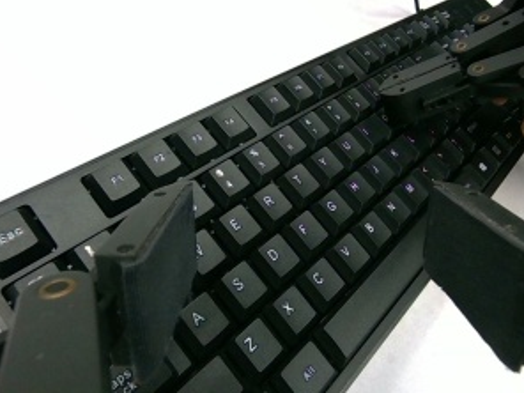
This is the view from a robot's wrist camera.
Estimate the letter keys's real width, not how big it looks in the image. 1.4 cm.
